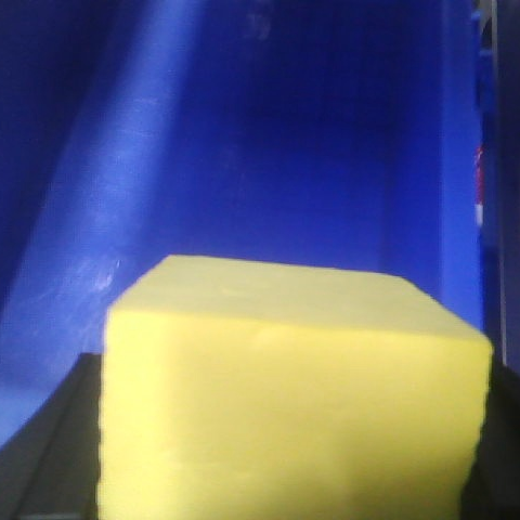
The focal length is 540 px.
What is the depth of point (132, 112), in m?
0.48
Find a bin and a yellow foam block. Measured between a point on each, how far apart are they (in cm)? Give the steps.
Bin: pixel (259, 141), depth ~ 47.0 cm
Yellow foam block: pixel (291, 401), depth ~ 7.4 cm
Offset in the image plane ~ 11.2 cm
Depth offset = 47.0 - 7.4 = 39.6 cm
Distance = sqrt(offset in the image plane**2 + depth offset**2) = sqrt(11.2**2 + 39.6**2) = 41.2 cm
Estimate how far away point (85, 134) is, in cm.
46.9
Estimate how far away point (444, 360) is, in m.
0.07
